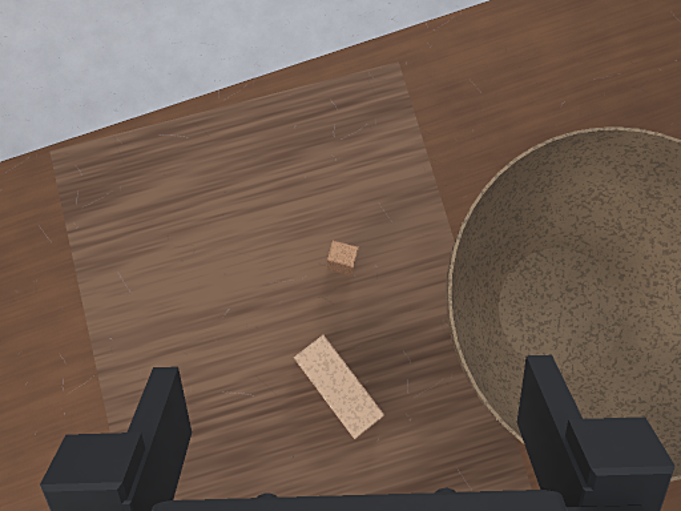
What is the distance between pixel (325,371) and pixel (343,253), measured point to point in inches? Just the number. 3.3
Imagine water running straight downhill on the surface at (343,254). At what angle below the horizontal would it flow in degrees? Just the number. 1
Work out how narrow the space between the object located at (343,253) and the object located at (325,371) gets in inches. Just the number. 2.0
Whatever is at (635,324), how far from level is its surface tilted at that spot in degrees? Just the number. 45
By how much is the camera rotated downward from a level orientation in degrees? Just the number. 81
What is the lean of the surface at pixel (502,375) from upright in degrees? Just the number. 38
